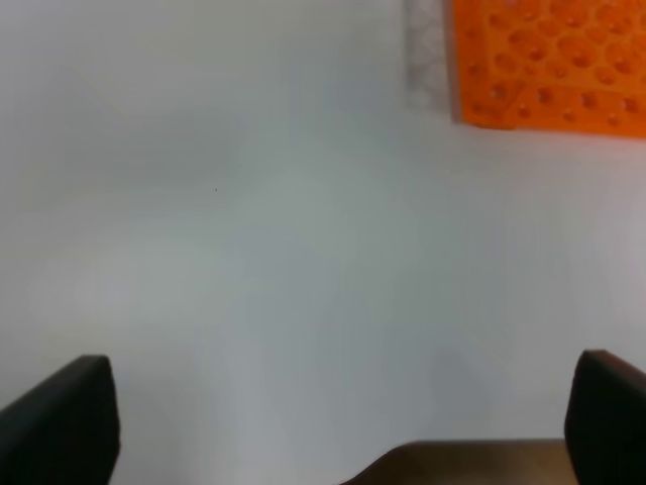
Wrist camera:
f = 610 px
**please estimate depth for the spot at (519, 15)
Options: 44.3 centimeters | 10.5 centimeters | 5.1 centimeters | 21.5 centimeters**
44.3 centimeters

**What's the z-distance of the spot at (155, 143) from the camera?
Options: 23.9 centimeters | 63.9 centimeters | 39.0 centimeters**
39.0 centimeters

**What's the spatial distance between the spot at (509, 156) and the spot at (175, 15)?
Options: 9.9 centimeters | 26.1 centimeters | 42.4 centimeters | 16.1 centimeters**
26.1 centimeters

